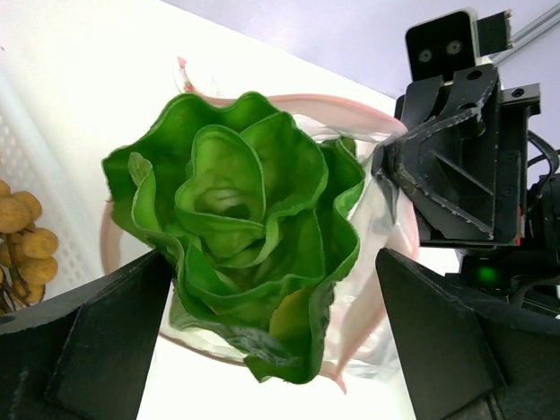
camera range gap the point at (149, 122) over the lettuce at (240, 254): 330 millimeters
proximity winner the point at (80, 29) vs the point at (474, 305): The point at (474, 305)
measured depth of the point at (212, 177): 126 millimeters
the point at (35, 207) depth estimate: 260 millimeters
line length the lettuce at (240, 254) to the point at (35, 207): 218 millimeters
